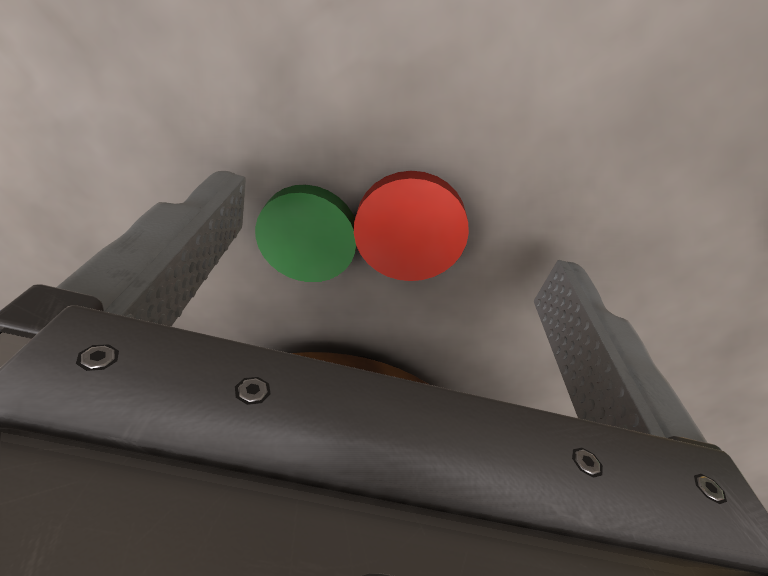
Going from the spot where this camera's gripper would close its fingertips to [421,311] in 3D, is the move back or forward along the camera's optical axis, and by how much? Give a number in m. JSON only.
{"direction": "forward", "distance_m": 0.044}

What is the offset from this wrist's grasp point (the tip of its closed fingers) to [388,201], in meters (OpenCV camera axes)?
(-0.004, -0.016, 0.005)

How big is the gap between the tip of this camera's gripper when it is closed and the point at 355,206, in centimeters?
2.8

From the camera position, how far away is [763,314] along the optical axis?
0.608 ft

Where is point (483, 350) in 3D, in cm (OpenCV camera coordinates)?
(4.8, 3.0, 20.7)

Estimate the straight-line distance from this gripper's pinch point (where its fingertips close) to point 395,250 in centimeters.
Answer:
1.7

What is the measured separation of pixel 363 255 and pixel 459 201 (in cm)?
4.3

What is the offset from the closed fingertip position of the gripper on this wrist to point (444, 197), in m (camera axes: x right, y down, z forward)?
(0.016, -0.017, 0.003)

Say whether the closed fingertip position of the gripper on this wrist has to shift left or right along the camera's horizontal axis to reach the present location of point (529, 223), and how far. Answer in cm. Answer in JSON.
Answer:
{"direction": "right", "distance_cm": 5.1}

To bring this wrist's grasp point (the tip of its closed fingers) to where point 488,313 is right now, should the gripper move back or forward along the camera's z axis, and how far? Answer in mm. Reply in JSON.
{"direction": "forward", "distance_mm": 42}

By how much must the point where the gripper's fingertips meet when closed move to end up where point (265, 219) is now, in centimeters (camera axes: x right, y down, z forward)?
(-5.1, -1.0, 1.2)

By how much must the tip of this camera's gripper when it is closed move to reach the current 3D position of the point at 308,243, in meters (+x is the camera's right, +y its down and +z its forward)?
(-0.036, -0.002, 0.017)

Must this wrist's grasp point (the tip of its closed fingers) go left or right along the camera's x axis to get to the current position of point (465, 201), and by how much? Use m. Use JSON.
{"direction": "right", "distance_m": 0.025}

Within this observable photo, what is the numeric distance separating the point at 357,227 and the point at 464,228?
1.60 inches

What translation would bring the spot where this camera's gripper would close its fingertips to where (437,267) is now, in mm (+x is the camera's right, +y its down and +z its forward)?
(16, 8, 20)

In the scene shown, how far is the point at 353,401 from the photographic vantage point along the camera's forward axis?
0.062 m

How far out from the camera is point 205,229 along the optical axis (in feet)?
0.375

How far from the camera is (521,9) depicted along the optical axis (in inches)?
5.01

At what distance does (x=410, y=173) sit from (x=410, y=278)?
0.043 metres

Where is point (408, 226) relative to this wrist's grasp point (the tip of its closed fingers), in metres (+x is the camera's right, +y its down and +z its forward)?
(0.004, -0.007, 0.010)
